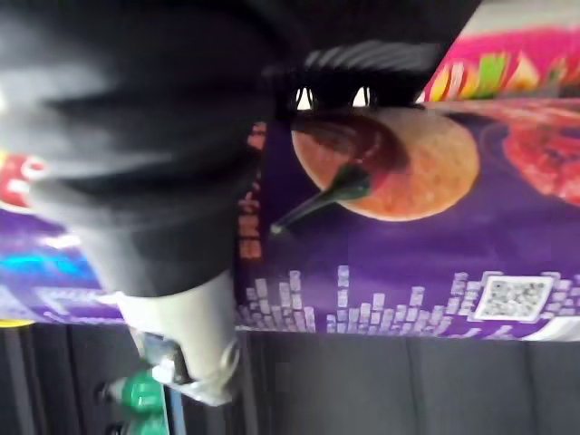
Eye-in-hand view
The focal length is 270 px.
[request] Is it the surface at (85, 116) or the surface at (212, 323) that's farther from the camera?
[reply] surface at (212, 323)
[request] Depth to the surface at (285, 220), please. Give it in inches. A rough figure will do.
[reply] 3
[request] Give me the depth of the surface at (501, 164). Give it in inches. A rough figure will do.
[reply] 3
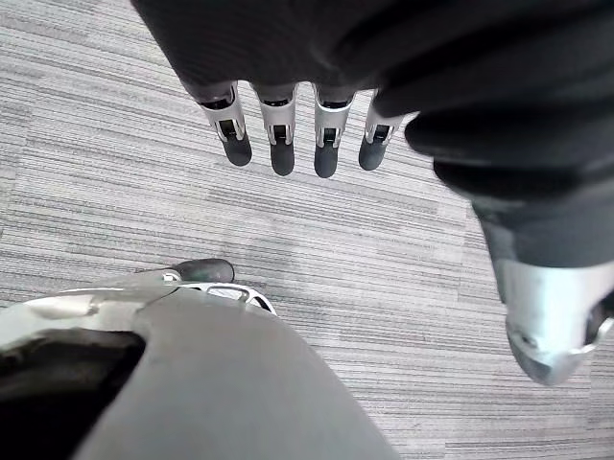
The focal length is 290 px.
[request] Is it the surface at (453, 317) or the surface at (193, 162) that's farther from the camera?
[reply] surface at (453, 317)
[request] Depth to the surface at (484, 335), please. Give it in inches. A rough figure will do.
[reply] 27
[request] Give me the depth of the surface at (526, 259). Give it in inches. A rough figure will do.
[reply] 3
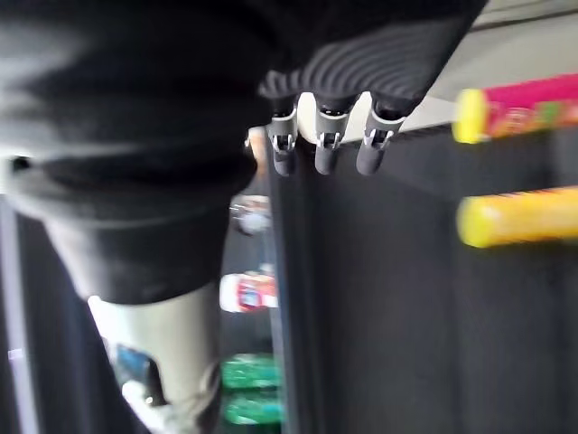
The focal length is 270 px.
[request] Is it the surface at (354, 75) or the surface at (365, 158) that's farther from the camera?
[reply] surface at (365, 158)
[request] Depth to the surface at (253, 34), please. Give it in inches. A rough figure will do.
[reply] 2
[request] Give me the depth of the surface at (173, 289). Give it in inches. A rough figure will do.
[reply] 3
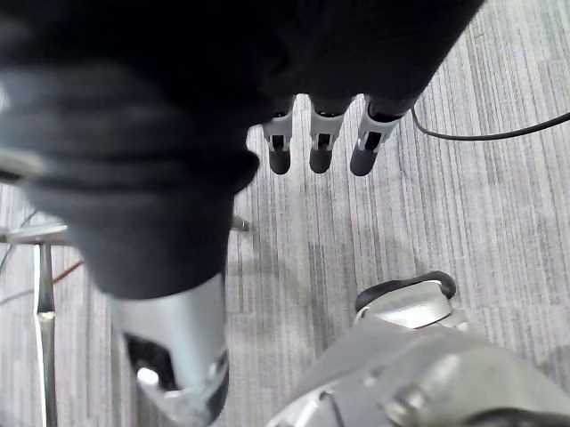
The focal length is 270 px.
[request] Is it the surface at (539, 45) or the surface at (391, 349) that's farther from the camera?
[reply] surface at (539, 45)
[request] Depth to the surface at (237, 222), please. Give it in inches. A rough figure will do.
[reply] 26
[request] Give me the depth of the surface at (158, 345). Give it in inches. A rough figure will do.
[reply] 3
